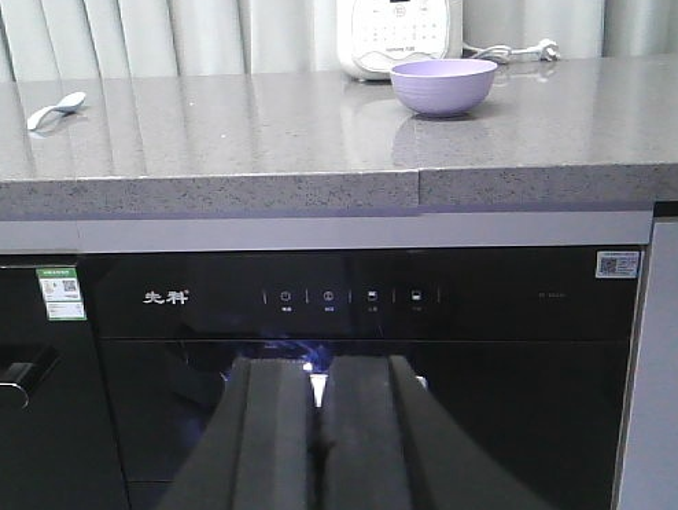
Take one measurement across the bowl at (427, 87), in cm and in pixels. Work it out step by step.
Actual size ≈ 11.5 cm
Endpoints: (393, 87), (489, 87)
Size in the image = 489 - 393 = 96 px
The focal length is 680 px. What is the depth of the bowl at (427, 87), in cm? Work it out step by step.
Depth = focal length · actual size / size in the image = 680 · 11.5 / 96 = 81.5 cm
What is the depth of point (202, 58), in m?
1.305
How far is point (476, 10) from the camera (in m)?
1.213
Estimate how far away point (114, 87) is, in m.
1.226
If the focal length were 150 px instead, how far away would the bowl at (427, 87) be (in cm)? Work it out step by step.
Depth = focal length · actual size / size in the image = 150 · 11.5 / 96 = 18.0 cm
